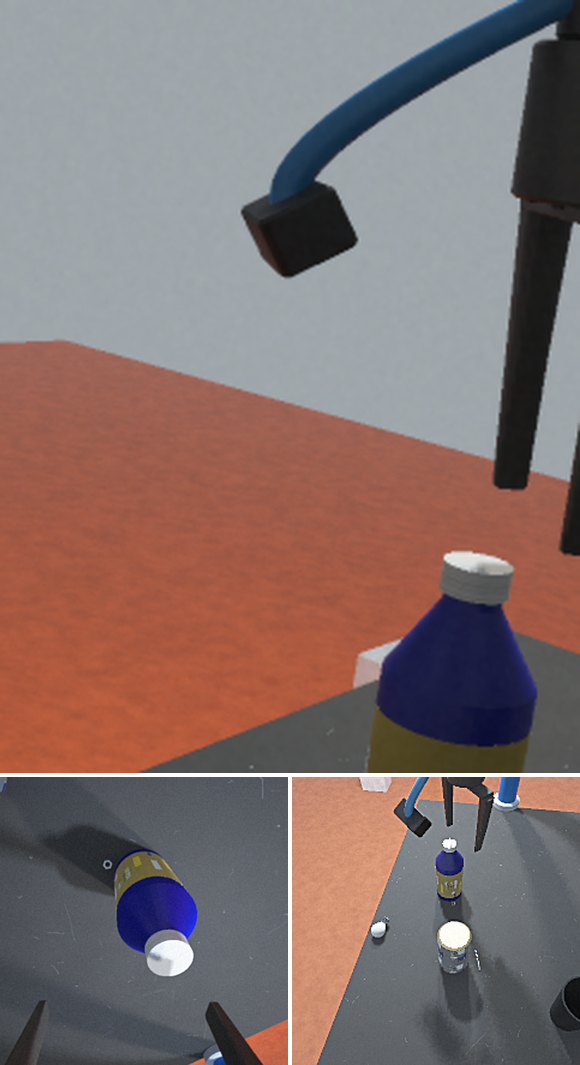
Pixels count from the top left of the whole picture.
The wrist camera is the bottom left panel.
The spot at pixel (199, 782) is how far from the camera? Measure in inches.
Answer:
Somewhere near 10 in.
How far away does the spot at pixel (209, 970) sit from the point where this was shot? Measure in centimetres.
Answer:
The camera is 40 cm from the spot at pixel (209, 970).
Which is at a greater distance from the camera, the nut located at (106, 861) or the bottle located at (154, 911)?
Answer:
Looks like the nut.
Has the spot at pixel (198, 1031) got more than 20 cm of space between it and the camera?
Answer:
Yes
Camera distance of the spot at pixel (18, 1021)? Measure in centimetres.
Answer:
Approximately 41 cm.
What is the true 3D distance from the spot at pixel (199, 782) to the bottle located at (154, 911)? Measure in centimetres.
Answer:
Close to 17 cm.
